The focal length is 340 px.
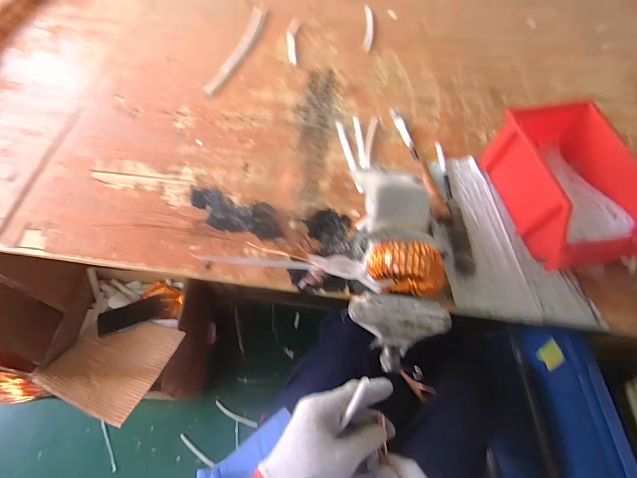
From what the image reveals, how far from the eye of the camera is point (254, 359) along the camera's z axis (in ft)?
3.860

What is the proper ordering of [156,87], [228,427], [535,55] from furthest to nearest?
1. [228,427]
2. [535,55]
3. [156,87]

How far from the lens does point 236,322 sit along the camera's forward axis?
1.221 metres

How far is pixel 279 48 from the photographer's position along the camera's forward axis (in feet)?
2.497

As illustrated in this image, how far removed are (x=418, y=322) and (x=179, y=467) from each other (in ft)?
3.398

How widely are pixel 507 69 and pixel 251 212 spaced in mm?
674

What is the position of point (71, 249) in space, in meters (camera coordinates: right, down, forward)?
(-0.391, 0.016, 0.524)

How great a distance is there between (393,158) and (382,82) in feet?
0.719

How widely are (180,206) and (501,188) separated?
0.547 m

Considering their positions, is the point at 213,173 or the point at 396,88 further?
the point at 396,88

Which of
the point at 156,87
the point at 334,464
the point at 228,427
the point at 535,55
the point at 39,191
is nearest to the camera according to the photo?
the point at 334,464

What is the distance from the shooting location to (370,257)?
1.201ft

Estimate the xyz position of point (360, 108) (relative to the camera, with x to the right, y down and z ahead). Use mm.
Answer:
(84, -266, 689)

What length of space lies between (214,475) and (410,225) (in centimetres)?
45.8

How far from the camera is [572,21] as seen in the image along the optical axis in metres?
0.883

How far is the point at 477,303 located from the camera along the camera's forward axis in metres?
0.510

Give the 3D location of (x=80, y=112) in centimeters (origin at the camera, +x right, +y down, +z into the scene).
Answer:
(-48.7, -25.8, 67.6)

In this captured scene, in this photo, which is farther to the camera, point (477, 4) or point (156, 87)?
point (477, 4)

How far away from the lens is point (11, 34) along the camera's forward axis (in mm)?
754

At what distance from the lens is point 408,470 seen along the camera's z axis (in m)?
0.366

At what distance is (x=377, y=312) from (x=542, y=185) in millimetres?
324

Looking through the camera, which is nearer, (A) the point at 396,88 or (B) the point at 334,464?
(B) the point at 334,464

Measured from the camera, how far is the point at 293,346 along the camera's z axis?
117.5 cm
